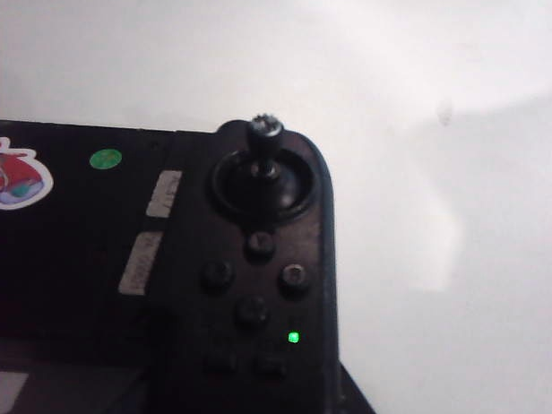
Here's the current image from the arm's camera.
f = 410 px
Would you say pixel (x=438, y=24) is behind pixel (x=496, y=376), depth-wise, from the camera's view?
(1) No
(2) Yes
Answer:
2
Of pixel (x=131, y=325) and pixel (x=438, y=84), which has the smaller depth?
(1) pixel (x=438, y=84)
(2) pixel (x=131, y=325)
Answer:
2
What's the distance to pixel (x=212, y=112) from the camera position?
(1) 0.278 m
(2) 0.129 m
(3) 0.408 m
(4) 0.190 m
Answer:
4
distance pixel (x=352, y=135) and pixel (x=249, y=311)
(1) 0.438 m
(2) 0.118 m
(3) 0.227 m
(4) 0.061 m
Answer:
2
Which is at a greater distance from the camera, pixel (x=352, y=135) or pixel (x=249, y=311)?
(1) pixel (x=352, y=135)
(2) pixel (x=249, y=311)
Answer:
1
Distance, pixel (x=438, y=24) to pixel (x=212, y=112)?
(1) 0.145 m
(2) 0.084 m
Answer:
1
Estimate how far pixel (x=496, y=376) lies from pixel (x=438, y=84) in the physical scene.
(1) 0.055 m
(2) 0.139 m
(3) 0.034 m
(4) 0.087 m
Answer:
2
